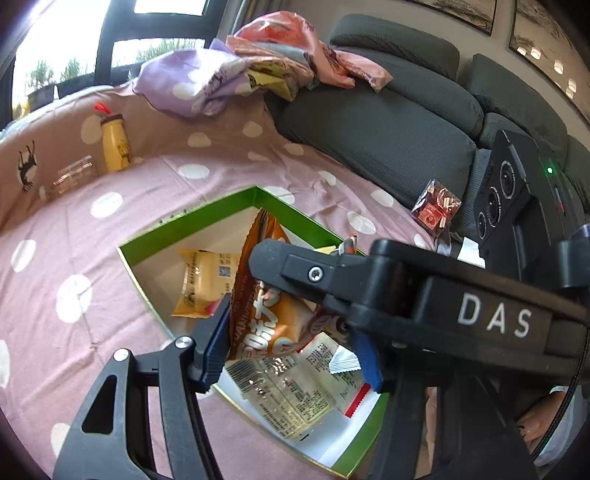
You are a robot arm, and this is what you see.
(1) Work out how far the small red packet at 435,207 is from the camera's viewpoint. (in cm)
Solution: 49.0
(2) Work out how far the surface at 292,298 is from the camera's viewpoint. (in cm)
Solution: 9.3
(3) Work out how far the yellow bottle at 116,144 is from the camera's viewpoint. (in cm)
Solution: 34.8
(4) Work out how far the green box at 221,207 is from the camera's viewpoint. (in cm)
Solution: 26.8
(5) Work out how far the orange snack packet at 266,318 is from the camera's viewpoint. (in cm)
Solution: 9.2
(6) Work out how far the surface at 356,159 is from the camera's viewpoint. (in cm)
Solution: 62.3
